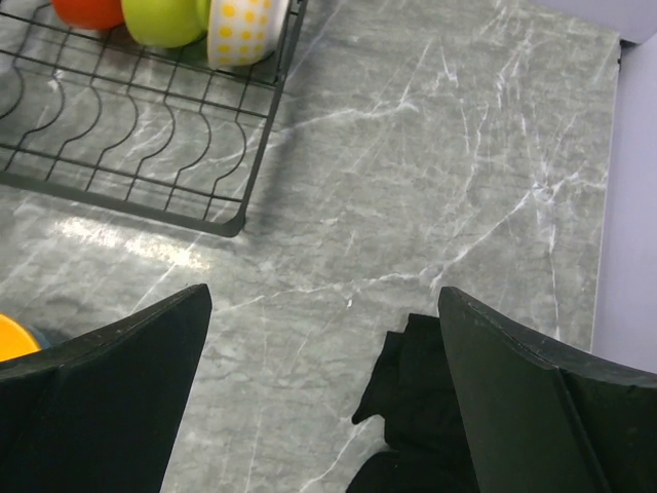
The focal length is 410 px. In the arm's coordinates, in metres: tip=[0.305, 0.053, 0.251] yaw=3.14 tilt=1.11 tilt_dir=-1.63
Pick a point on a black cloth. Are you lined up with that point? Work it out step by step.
Black cloth: at (409, 390)
Where the gripper would land if it went straight down: (302, 320)
Error right in the image ≈ 0.093 m
Error up in the image ≈ -0.062 m
Image right, in the arm's axes = (cos(yaw), sin(yaw)) = (cos(3.14), sin(3.14)) = (-1.000, 0.002)
Image up, in the arm's axes = (-sin(yaw), cos(yaw)) = (-0.002, -1.000)
Move = error right × image right + error up × image up = 0.093 × (-1.000, 0.002) + (-0.062) × (-0.002, -1.000) = (-0.093, 0.062) m
New position = tip + move = (0.305, 0.053) + (-0.093, 0.062) = (0.212, 0.115) m
Length of the move = √((-0.093)² + 0.062²) = 0.112 m
Lined up (within 0.02 m)? 0.112 ≥ 0.02, so no
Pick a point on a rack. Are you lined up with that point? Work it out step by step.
Rack: at (115, 123)
Where the gripper would land if it went straight down: (302, 320)
Error right in the image ≈ -0.191 m
Error up in the image ≈ 0.190 m
Image right, in the arm's axes = (cos(yaw), sin(yaw)) = (cos(3.14), sin(3.14)) = (-1.000, 0.002)
Image up, in the arm's axes = (-sin(yaw), cos(yaw)) = (-0.002, -1.000)
Move = error right × image right + error up × image up = -0.191 × (-1.000, 0.002) + 0.190 × (-0.002, -1.000) = (0.191, -0.190) m
New position = tip + move = (0.305, 0.053) + (0.191, -0.190) = (0.496, -0.137) m
Length of the move = √(0.191² + (-0.190)²) = 0.269 m
Lined up (within 0.02 m)? 0.269 ≥ 0.02, so no
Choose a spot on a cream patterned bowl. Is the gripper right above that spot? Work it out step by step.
Cream patterned bowl: at (244, 28)
Where the gripper would land if it went straight down: (302, 320)
Error right in the image ≈ -0.057 m
Error up in the image ≈ 0.236 m
Image right, in the arm's axes = (cos(yaw), sin(yaw)) = (cos(3.14), sin(3.14)) = (-1.000, 0.002)
Image up, in the arm's axes = (-sin(yaw), cos(yaw)) = (-0.002, -1.000)
Move = error right × image right + error up × image up = -0.057 × (-1.000, 0.002) + 0.236 × (-0.002, -1.000) = (0.057, -0.236) m
New position = tip + move = (0.305, 0.053) + (0.057, -0.236) = (0.362, -0.183) m
Length of the move = √(0.057² + (-0.236)²) = 0.243 m
Lined up (within 0.02 m)? 0.243 ≥ 0.02, so no
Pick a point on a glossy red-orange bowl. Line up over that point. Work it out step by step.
Glossy red-orange bowl: at (85, 14)
Where the gripper would land if it went straight down: (302, 320)
Error right in the image ≈ -0.197 m
Error up in the image ≈ 0.258 m
Image right, in the arm's axes = (cos(yaw), sin(yaw)) = (cos(3.14), sin(3.14)) = (-1.000, 0.002)
Image up, in the arm's axes = (-sin(yaw), cos(yaw)) = (-0.002, -1.000)
Move = error right × image right + error up × image up = -0.197 × (-1.000, 0.002) + 0.258 × (-0.002, -1.000) = (0.196, -0.258) m
New position = tip + move = (0.305, 0.053) + (0.196, -0.258) = (0.501, -0.205) m
Length of the move = √(0.196² + (-0.258)²) = 0.324 m
Lined up before moving (within 0.02 m)? 0.324 ≥ 0.02, so no
